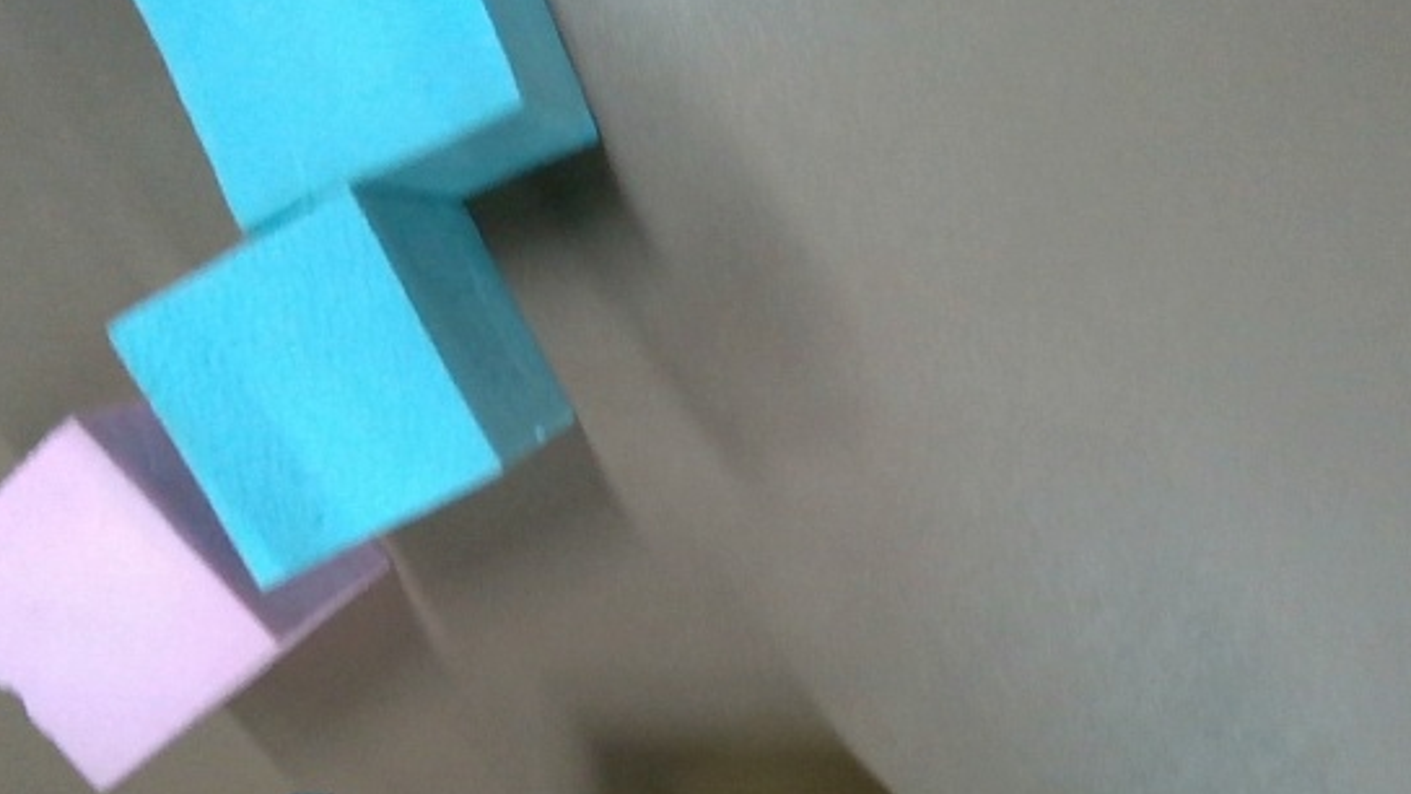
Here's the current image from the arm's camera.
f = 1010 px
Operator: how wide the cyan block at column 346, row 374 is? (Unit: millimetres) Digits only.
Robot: 78
